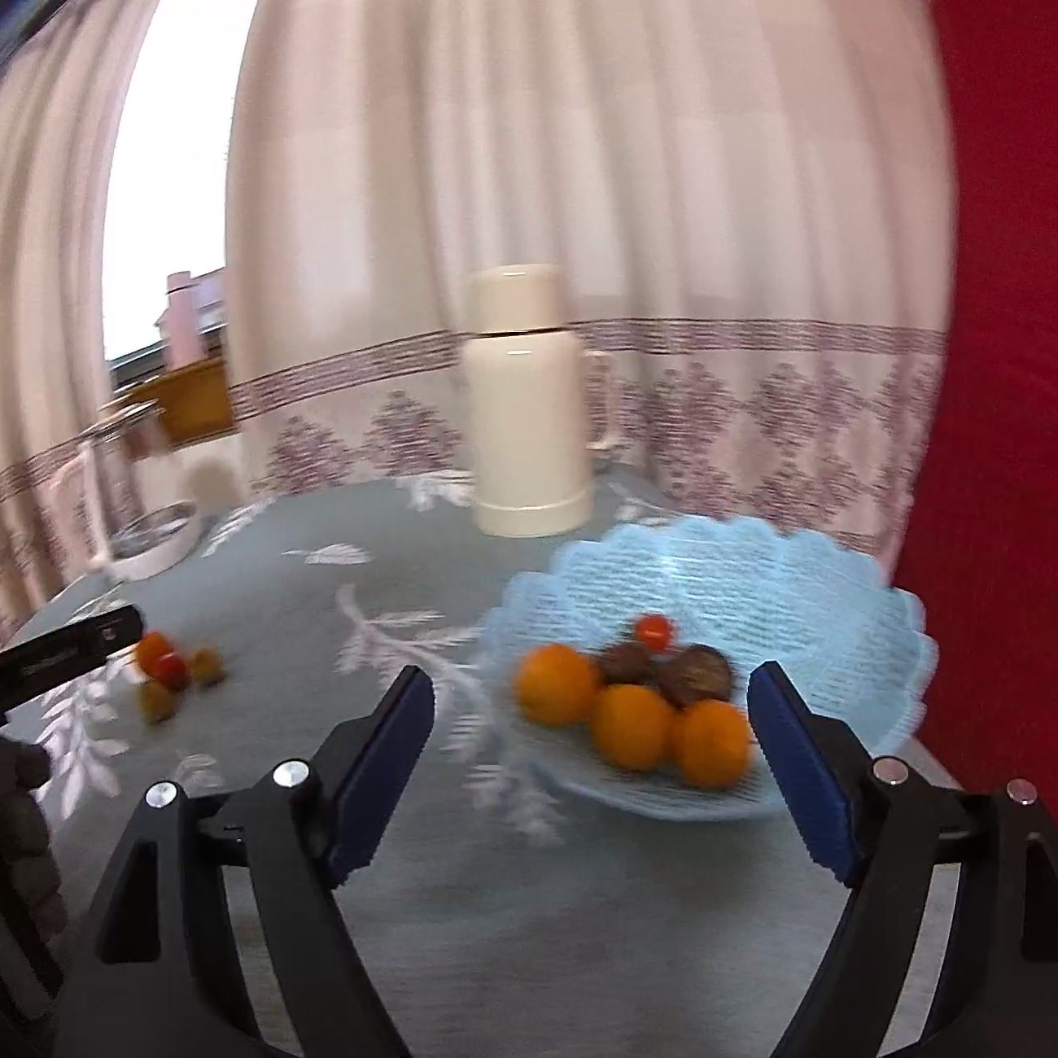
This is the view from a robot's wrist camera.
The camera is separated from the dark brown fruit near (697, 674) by 9 inches.
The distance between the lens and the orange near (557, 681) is 8 inches.
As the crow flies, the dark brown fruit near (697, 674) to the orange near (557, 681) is 3 inches.
